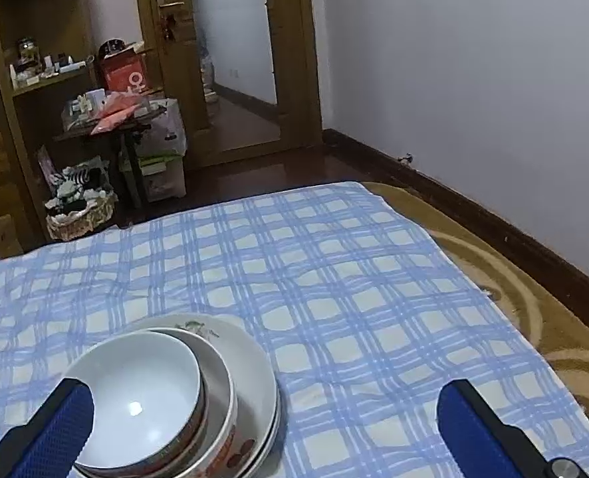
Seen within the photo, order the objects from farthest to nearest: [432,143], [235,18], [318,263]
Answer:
[235,18], [432,143], [318,263]

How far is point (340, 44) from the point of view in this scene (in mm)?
2009

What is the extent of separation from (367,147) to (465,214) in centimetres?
74.6

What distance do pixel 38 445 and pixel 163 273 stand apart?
465mm

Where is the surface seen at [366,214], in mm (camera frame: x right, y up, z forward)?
(107, 37, 604)

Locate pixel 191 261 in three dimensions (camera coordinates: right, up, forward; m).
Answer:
(-0.136, -0.030, 0.530)

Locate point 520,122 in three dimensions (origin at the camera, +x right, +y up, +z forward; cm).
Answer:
(70.8, 37.0, 110.5)

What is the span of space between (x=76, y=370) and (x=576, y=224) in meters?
1.237

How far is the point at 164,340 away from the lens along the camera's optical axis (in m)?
0.274

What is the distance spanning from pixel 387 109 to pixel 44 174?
152.2 cm

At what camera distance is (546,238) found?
112.1cm

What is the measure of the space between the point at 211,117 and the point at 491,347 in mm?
2158

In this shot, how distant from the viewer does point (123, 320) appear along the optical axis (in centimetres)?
42.4

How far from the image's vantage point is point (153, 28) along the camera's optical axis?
1.759 m

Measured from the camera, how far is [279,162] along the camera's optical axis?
2.254 m

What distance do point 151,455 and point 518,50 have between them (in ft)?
4.337

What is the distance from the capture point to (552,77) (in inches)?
36.77

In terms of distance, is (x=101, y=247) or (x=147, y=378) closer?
(x=147, y=378)

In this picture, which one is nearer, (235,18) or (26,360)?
(26,360)

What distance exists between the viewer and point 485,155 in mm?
1301

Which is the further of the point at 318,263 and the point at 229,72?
the point at 229,72

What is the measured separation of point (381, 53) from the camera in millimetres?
1704

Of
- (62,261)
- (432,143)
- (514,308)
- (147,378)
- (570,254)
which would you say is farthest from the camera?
(432,143)
